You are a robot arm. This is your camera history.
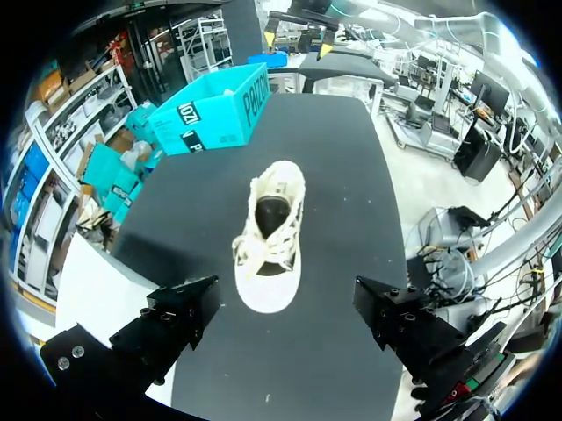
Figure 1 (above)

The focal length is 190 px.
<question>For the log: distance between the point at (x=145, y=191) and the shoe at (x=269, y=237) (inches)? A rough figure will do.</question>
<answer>Around 18 inches</answer>
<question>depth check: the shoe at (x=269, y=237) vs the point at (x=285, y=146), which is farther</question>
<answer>The point at (x=285, y=146)</answer>
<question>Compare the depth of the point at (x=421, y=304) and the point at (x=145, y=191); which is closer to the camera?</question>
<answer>The point at (x=421, y=304)</answer>
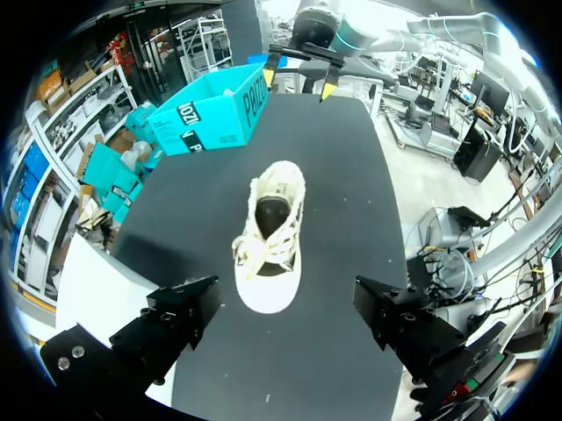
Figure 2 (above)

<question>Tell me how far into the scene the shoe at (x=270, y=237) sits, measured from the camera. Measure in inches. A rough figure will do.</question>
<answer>Around 9 inches</answer>
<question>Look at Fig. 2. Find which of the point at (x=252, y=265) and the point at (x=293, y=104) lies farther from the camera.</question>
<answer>The point at (x=293, y=104)</answer>
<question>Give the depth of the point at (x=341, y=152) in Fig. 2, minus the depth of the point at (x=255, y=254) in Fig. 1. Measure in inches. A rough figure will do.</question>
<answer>8 inches</answer>
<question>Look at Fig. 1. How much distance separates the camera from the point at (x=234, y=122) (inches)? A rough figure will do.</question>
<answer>Around 16 inches</answer>
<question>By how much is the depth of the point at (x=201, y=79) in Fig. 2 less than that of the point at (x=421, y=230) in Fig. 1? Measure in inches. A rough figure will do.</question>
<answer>14 inches</answer>
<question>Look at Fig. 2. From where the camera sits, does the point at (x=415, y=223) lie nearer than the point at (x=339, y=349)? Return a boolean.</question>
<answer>False</answer>
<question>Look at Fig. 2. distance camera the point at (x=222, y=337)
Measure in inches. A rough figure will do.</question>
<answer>Around 9 inches</answer>
